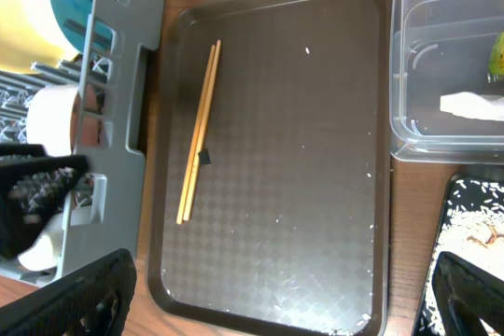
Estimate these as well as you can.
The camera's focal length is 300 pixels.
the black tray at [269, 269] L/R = left
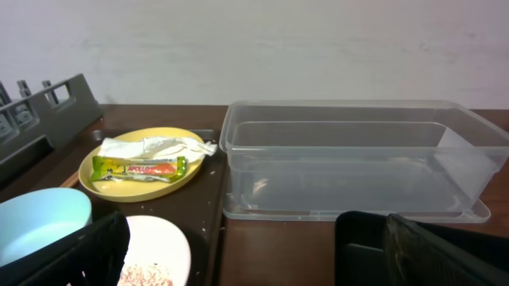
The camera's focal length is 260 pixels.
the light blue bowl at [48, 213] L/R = left
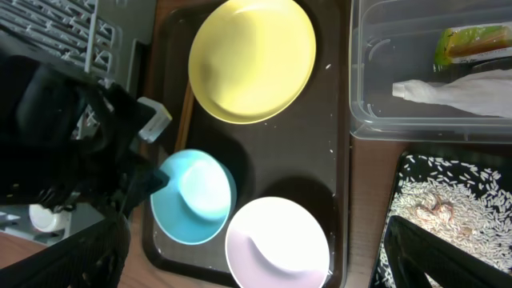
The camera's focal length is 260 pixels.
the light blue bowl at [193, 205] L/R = left
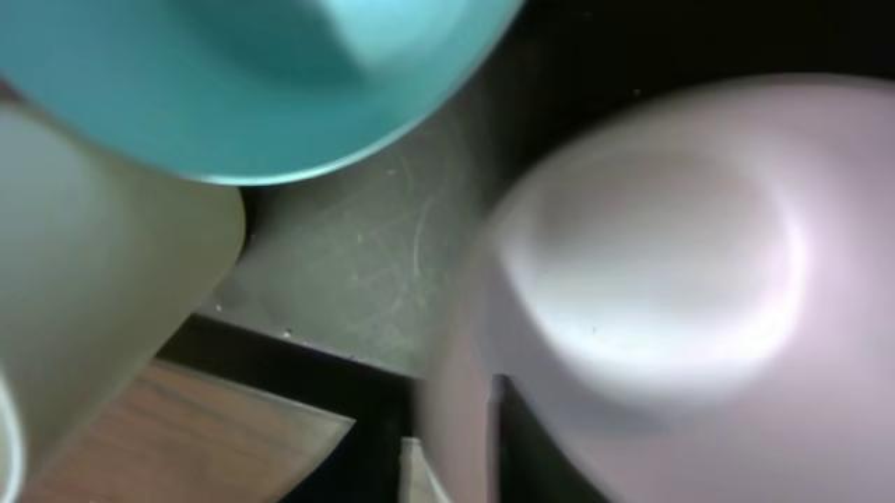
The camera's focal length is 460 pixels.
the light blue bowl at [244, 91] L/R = left
